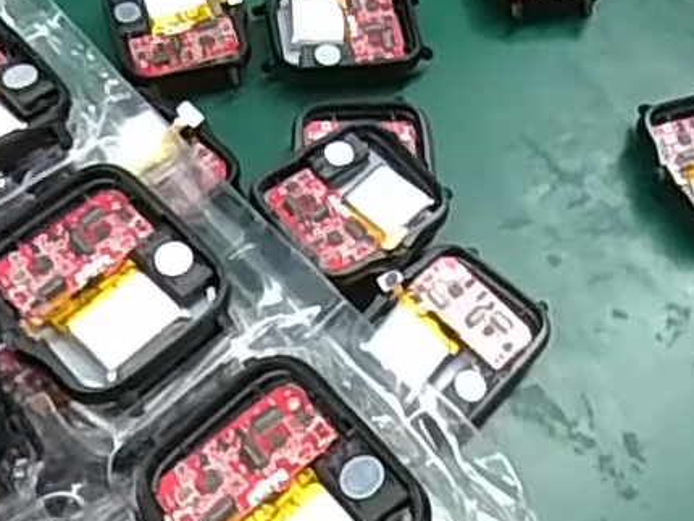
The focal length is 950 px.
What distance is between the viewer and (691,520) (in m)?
0.222

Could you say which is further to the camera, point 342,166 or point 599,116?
point 599,116

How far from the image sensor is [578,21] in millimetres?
296

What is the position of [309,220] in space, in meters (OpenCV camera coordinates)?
(-0.009, -0.010, 0.234)

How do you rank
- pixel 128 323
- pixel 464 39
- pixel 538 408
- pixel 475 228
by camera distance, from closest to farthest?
pixel 128 323, pixel 538 408, pixel 475 228, pixel 464 39

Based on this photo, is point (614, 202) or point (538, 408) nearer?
point (538, 408)

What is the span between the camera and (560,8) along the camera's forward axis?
0.295 metres

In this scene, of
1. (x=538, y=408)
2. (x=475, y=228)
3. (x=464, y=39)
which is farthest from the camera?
(x=464, y=39)

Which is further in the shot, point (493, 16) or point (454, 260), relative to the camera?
point (493, 16)

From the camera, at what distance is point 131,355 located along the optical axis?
6.91 inches

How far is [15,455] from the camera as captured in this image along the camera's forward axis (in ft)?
0.530

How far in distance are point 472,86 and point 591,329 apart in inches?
3.28

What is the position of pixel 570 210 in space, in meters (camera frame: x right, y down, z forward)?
(0.061, -0.014, 0.263)

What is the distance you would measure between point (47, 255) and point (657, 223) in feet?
0.540

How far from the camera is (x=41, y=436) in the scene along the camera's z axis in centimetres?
16.4

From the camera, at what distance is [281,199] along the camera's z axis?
23.7 centimetres

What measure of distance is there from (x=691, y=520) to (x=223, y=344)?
0.120 metres

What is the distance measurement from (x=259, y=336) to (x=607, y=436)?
98 mm

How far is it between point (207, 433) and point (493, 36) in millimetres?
176

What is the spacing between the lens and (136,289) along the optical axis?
0.183m

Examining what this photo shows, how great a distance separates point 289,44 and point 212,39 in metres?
0.023

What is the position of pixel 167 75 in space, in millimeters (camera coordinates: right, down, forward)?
(-50, -52, 264)

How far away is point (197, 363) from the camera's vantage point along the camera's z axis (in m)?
0.176
